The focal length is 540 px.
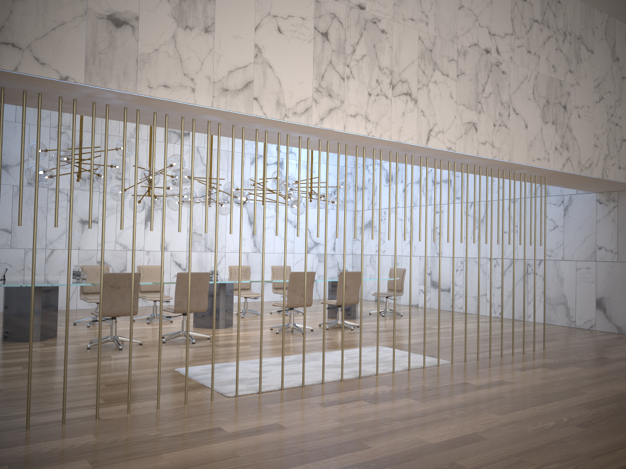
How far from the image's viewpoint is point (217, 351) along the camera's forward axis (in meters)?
7.03

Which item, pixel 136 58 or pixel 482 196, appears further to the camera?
pixel 482 196

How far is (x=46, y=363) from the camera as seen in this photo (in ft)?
20.1

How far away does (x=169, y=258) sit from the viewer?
12.5 metres

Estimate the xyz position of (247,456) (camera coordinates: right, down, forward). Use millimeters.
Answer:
(-419, 1429, 3486)

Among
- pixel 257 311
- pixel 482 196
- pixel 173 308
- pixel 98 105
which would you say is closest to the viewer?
pixel 98 105

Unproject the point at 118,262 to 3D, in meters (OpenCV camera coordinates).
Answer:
(-4.25, 0.62, 11.82)

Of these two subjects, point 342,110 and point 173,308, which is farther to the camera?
point 173,308

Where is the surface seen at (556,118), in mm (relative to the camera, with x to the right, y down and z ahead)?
(3316, -1577, 7379)

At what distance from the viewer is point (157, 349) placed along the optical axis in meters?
7.11

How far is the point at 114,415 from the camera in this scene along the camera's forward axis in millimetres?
4272

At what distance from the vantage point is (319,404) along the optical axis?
4699 millimetres

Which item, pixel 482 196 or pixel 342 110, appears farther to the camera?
pixel 482 196

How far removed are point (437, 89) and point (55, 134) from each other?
842 cm

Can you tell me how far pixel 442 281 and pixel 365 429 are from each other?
29.9 feet

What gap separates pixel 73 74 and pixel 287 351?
4.45 meters

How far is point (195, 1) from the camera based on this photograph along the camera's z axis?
441 centimetres

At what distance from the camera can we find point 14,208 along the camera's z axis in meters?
10.7

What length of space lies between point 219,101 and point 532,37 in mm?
4687

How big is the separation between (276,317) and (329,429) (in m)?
6.73

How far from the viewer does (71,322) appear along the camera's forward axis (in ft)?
30.7

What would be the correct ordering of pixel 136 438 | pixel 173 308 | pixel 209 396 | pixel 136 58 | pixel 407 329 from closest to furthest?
pixel 136 438 < pixel 136 58 < pixel 209 396 < pixel 173 308 < pixel 407 329

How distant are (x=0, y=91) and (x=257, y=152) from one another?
2.08m
